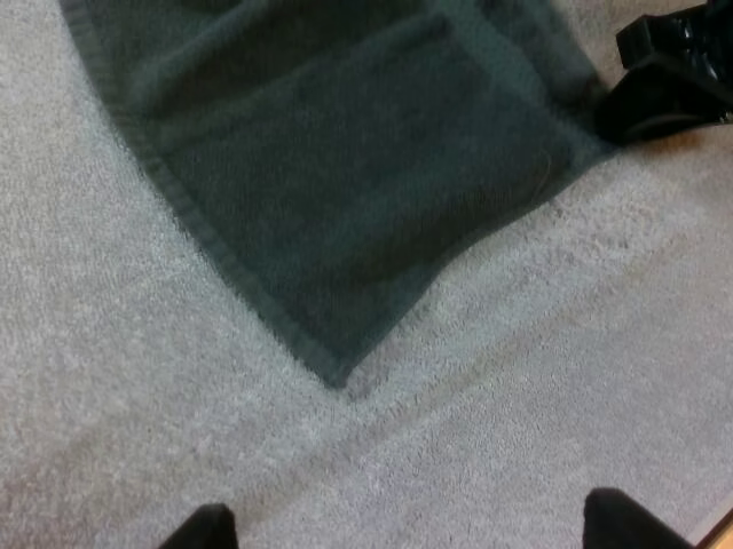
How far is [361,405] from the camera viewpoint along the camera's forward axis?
1.112 ft

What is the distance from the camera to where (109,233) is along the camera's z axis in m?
0.331

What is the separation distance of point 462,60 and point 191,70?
0.519ft

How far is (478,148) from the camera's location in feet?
1.316

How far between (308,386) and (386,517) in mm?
71

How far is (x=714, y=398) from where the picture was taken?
1.302 ft

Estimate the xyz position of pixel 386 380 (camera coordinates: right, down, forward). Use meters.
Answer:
(0.002, 0.047, 0.347)

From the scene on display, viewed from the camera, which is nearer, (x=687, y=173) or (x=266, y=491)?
(x=266, y=491)

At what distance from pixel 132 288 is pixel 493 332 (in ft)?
0.598

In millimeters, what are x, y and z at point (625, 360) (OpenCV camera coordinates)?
(135, 41, 388)

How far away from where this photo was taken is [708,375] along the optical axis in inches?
15.77

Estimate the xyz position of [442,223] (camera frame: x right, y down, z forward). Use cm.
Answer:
(3.3, -3.4, 38.0)

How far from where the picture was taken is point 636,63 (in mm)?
390

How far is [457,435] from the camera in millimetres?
347

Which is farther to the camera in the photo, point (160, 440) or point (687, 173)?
point (687, 173)

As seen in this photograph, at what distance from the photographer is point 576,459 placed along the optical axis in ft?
1.184

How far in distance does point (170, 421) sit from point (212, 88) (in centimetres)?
17.0

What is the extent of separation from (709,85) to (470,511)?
0.251 metres

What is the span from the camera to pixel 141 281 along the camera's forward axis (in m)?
0.328

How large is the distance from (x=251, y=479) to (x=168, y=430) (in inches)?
1.68
